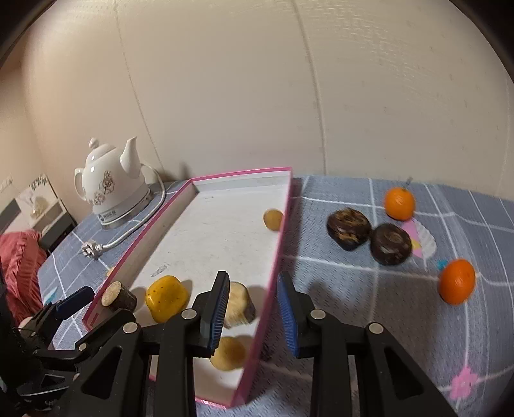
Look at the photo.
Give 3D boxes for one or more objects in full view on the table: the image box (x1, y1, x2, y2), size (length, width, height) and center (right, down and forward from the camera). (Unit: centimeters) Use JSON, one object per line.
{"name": "dark brown mushroom", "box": [370, 223, 412, 266], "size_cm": [4.2, 3.4, 2.3], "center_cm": [12.4, 3.5, 15.3]}
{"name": "dark brown mushroom", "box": [327, 208, 371, 251], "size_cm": [4.4, 3.2, 2.6], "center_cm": [9.2, 2.3, 18.1]}

